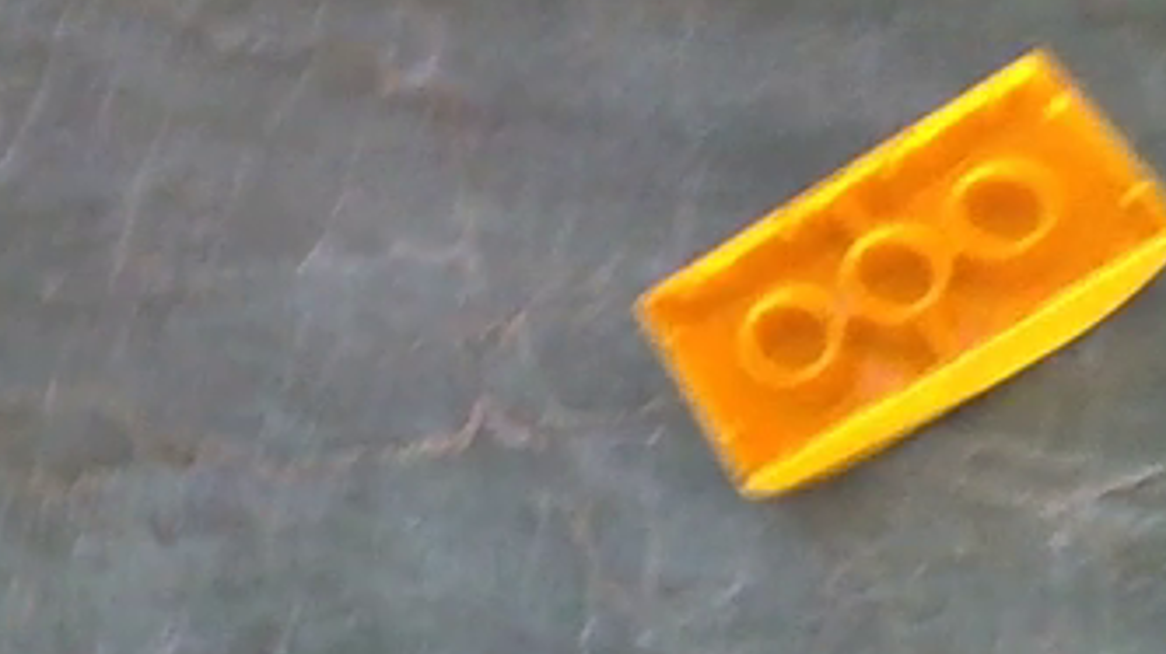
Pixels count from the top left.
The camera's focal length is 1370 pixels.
Q: length the yellow block seen at <954, 257> please
(Unit: centimetres) Answer in a sentence.
A: It's 6.4 centimetres long.
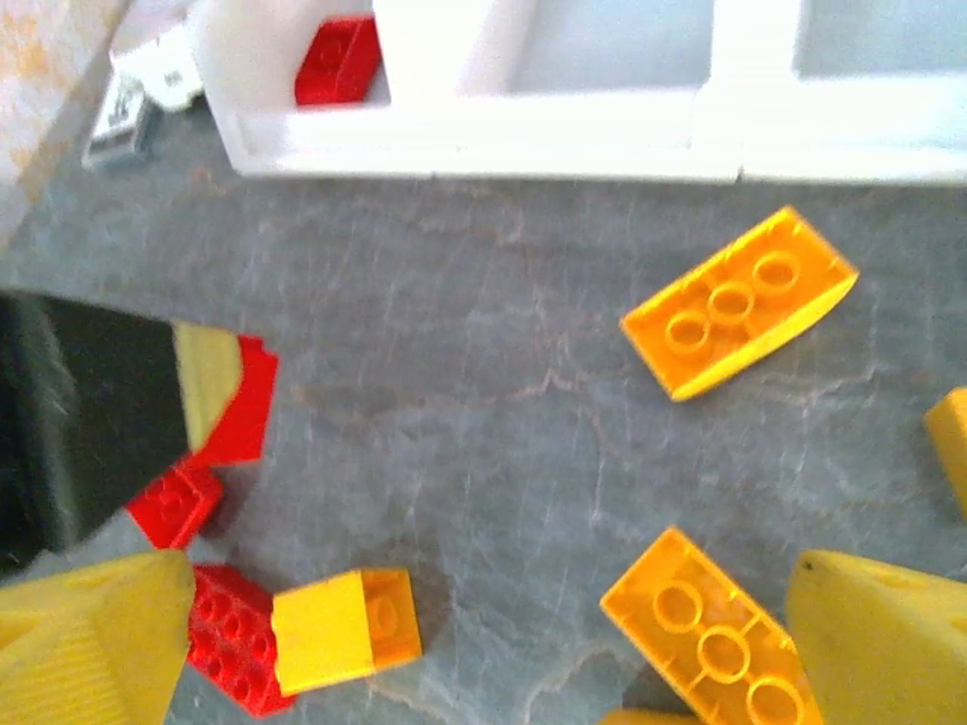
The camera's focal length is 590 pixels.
Q: length the yellow lego seen at <750, 298> please
(Unit: centimetres) Answer in a sentence.
A: It's 6.4 centimetres long.
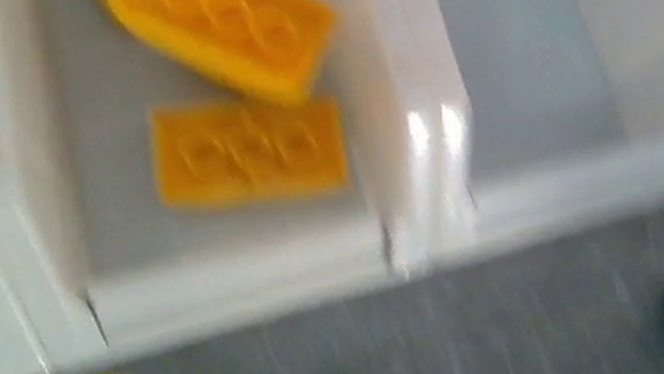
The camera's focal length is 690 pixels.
Q: length the yellow brick seen at <224, 152> please
(Unit: centimetres) Answer in a sentence.
A: It's 6.4 centimetres long.
